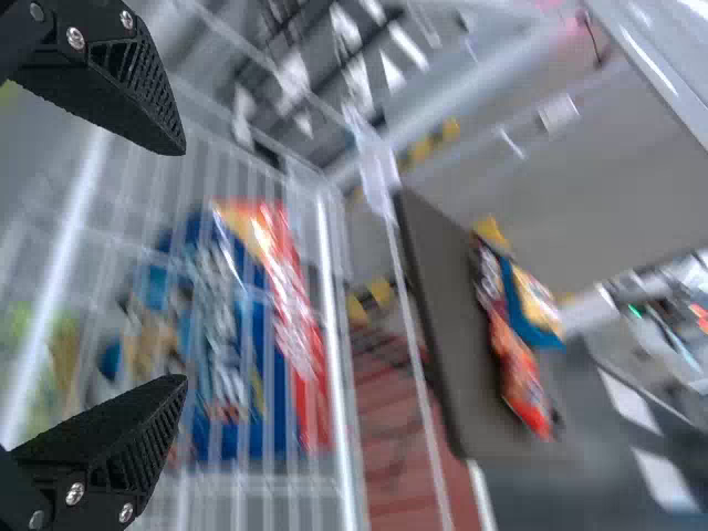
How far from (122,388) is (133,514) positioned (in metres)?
0.342

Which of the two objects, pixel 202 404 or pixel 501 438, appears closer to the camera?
pixel 202 404

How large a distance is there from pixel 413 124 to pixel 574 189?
122.2 centimetres

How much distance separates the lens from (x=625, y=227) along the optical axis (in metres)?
1.651

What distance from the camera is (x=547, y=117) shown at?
5.221 ft

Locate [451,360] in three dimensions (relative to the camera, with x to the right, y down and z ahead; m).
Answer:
(0.217, 0.228, 1.020)

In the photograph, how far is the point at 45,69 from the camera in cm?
10.4

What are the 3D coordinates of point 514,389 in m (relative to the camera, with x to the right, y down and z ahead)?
(0.376, 0.307, 1.046)

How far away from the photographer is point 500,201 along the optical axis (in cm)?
165.9

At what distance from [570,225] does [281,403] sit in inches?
60.15

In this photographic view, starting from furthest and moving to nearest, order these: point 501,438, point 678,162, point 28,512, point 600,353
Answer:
1. point 600,353
2. point 678,162
3. point 501,438
4. point 28,512

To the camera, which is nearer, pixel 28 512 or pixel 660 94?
pixel 28 512

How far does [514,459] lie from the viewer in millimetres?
1022

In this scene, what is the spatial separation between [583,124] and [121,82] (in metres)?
1.684

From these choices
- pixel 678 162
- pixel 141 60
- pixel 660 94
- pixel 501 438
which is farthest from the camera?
pixel 678 162

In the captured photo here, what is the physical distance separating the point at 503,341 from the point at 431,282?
0.258 metres

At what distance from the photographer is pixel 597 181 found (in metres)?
1.470

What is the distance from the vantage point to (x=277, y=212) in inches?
19.51

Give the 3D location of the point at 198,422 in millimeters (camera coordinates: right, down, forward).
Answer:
(-140, 140, 380)

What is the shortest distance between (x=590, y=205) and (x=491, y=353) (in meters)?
0.757

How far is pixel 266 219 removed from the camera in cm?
48.3

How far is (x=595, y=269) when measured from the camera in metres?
1.854
